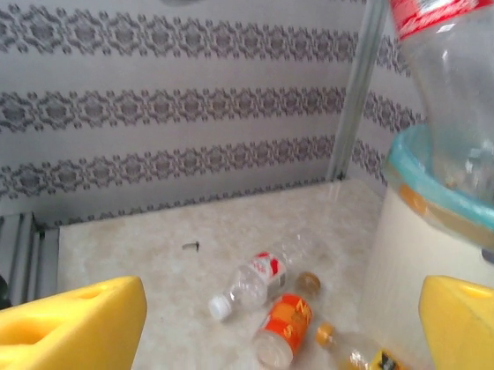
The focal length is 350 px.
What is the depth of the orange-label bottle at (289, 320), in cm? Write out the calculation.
Physical span: about 5.4 cm
Endpoints: (271, 309), (305, 330)
Span in pixels = sqrt((305 - 271)^2 + (330 - 309)^2) = 40 px
Depth = focal length * physical span / span in pixels = 350 * 5.4 / 40 = 47.3 cm
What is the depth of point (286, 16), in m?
0.717
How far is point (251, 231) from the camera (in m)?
0.702
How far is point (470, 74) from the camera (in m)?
0.237
